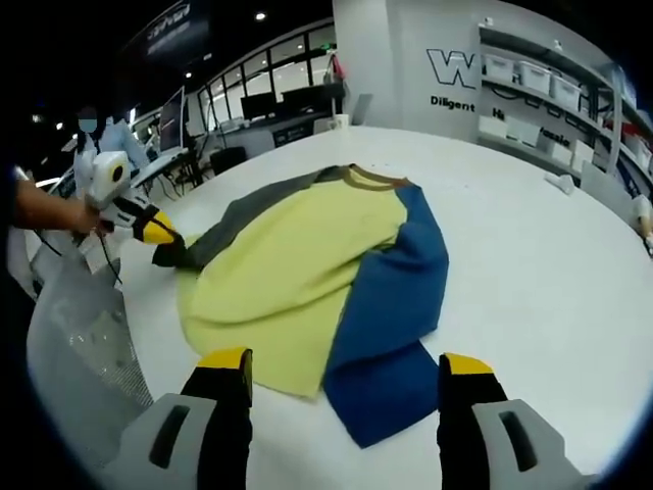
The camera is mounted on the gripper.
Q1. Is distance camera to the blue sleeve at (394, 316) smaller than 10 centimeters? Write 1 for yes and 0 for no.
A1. 0

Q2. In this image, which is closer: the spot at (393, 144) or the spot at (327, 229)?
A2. The spot at (327, 229)

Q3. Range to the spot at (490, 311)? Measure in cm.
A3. About 17.8 centimeters

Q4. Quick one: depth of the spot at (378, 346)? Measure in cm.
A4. About 16.2 centimeters

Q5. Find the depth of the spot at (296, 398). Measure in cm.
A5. About 14.1 centimeters

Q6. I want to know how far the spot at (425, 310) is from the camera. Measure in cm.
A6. About 18.1 centimeters

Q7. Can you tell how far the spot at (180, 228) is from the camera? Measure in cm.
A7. About 37.4 centimeters

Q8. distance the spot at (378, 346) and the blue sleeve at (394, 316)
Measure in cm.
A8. About 3.2 centimeters

